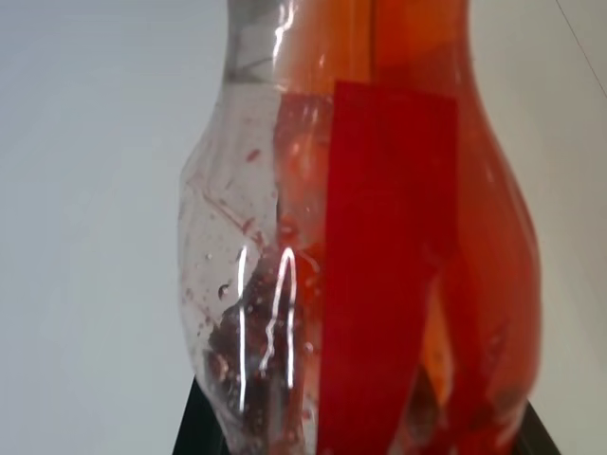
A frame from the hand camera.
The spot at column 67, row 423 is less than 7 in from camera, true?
Nope.
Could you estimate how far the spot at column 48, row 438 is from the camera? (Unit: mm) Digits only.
283
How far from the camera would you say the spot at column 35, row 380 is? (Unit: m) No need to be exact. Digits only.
0.29
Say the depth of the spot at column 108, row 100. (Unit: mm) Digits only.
322
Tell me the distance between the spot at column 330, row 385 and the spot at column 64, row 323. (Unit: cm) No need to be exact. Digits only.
29
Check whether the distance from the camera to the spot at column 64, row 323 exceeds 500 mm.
Nope.
